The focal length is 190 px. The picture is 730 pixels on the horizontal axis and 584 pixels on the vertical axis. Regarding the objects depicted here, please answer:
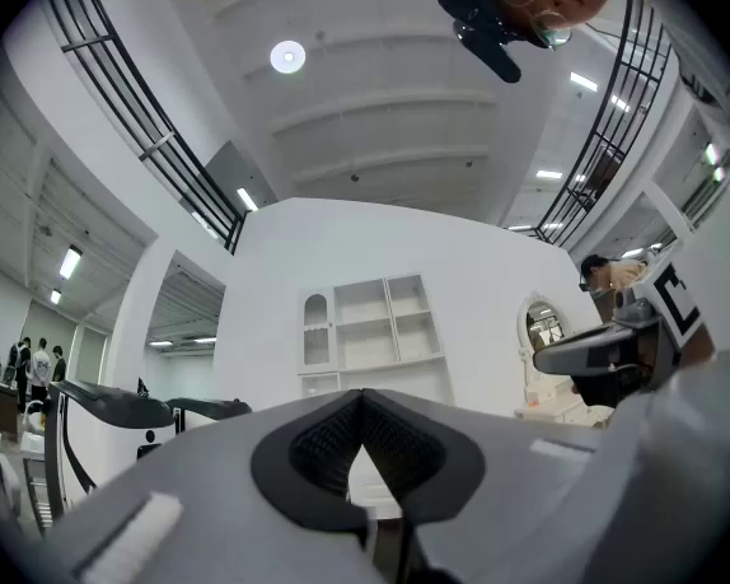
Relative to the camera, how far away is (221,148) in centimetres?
266.0

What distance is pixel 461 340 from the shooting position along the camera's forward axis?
4.555 feet

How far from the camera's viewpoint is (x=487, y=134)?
3.605 meters

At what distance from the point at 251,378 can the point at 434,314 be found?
1.669m

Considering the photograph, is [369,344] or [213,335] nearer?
[369,344]

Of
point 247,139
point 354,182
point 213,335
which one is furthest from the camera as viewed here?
point 354,182

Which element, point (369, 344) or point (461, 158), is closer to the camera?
point (369, 344)

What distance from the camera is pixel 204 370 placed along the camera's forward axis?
11.331 feet

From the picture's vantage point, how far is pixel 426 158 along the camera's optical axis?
4.400 metres

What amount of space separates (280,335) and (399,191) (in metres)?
5.102

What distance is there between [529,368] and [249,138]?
5314 mm

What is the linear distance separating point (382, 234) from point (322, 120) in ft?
12.318

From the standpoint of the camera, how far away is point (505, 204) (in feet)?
14.082

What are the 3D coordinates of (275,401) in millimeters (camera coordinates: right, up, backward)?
(-754, -920, -1390)

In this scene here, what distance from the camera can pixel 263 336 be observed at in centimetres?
168.3

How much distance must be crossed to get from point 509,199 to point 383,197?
350.0 cm

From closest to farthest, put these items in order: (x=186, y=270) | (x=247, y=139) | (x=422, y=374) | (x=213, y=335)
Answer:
(x=422, y=374) < (x=186, y=270) < (x=247, y=139) < (x=213, y=335)

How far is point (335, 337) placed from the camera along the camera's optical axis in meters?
1.301

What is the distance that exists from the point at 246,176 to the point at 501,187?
20.625 feet

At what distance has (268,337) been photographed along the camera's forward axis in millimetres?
1669

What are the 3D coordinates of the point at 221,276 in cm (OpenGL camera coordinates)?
(-175.9, 19.6, -203.6)

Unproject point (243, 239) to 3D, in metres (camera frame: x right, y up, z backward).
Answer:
(-1.754, 0.764, -2.459)

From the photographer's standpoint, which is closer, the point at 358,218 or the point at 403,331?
the point at 403,331
